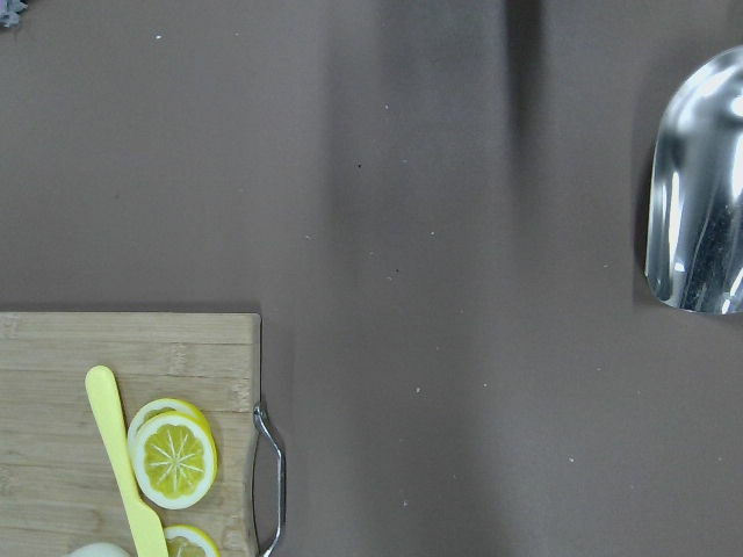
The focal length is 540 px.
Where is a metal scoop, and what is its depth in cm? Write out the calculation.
Location: (694, 229)
Edges: (694, 73), (694, 310)
Size in pixels = 310 − 73 = 237 px
Physical size ≈ 13.4 cm
Distance = focal length × physical size ÷ size in pixels = 540 × 13.4 ÷ 237 = 30.5 cm
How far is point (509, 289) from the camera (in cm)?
34.3
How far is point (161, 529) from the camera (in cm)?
35.1
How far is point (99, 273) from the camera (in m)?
0.397
